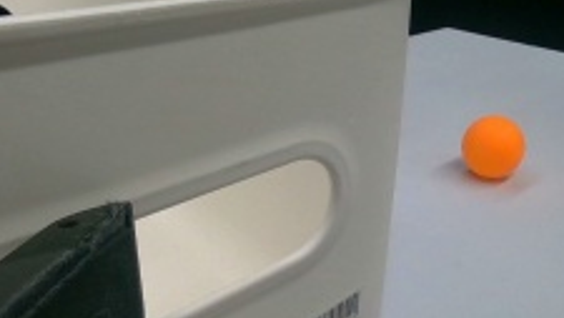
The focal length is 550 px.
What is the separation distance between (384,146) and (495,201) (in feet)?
0.639

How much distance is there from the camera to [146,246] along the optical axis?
294mm

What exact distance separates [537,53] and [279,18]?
0.559m

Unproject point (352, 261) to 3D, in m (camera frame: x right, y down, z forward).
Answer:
(0.023, 0.033, 0.173)

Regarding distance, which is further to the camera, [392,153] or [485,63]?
[485,63]

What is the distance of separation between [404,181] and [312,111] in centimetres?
22.6

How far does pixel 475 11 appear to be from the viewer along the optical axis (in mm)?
801

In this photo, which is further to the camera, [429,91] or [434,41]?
[434,41]

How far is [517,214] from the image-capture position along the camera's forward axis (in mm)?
314

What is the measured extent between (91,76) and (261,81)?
0.038 meters

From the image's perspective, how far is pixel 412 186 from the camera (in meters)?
0.345

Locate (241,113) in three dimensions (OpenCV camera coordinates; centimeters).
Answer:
(-0.9, -1.0, 12.6)

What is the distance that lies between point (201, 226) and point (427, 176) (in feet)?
0.506

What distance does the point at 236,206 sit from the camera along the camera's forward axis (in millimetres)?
277

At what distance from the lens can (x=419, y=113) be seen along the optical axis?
0.446 metres

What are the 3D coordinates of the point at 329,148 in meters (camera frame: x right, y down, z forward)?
(0.013, -0.003, 0.148)

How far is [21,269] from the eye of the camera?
7.0 cm

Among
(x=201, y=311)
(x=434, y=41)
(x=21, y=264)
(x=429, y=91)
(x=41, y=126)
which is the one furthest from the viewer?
(x=434, y=41)

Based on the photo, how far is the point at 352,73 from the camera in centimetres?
14.5

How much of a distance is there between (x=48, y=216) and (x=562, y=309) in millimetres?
231

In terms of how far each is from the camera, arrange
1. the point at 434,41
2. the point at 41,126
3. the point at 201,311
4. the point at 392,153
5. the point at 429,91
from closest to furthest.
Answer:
1. the point at 41,126
2. the point at 201,311
3. the point at 392,153
4. the point at 429,91
5. the point at 434,41

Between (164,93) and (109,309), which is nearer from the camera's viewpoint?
(109,309)

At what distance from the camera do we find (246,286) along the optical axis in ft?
0.477
